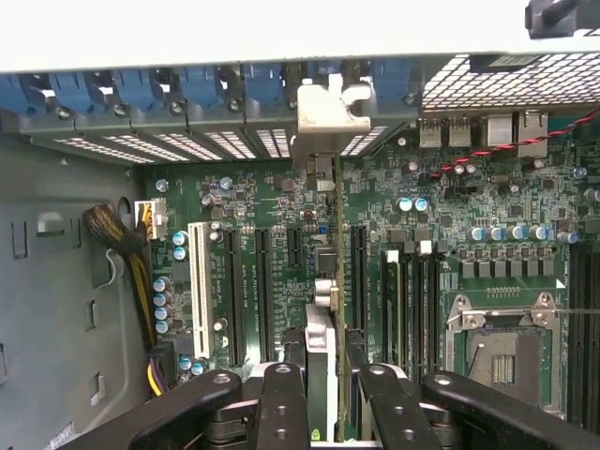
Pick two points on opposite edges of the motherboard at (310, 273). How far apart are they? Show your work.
Real size ≈ 28.0 cm
Edge pixels: (153, 273), (582, 273)
Apparent size = 582 − 153 = 429 px
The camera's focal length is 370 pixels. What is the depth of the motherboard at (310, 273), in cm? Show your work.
Depth = focal length × real size ÷ apparent size = 370 × 28.0 ÷ 429 = 24.1 cm
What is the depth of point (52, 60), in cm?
8.7
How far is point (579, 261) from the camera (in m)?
0.24
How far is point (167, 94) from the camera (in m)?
0.13
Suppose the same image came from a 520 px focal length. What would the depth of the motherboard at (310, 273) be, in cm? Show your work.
Depth = focal length × real size ÷ apparent size = 520 × 28.0 ÷ 429 = 33.9 cm
